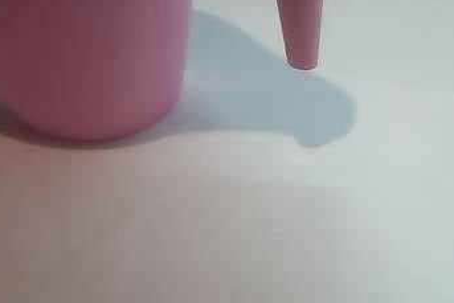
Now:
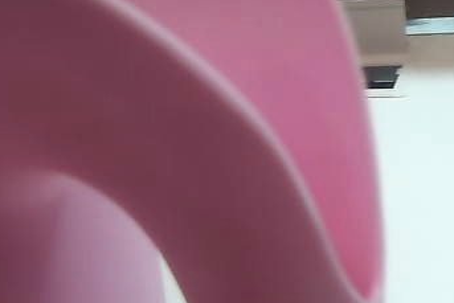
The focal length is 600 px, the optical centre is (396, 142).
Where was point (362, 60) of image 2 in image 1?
out of view
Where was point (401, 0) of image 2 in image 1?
out of view
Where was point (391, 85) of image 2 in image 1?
out of view
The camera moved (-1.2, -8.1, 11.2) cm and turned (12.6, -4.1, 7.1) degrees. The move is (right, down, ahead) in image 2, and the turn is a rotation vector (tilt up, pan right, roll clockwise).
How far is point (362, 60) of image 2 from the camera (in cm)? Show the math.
Same point in image 1: out of view, so can't triangulate
Depth ≈ 60.6 cm
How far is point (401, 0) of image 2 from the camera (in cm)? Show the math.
Same point in image 1: out of view, so can't triangulate
Depth ≈ 60.2 cm
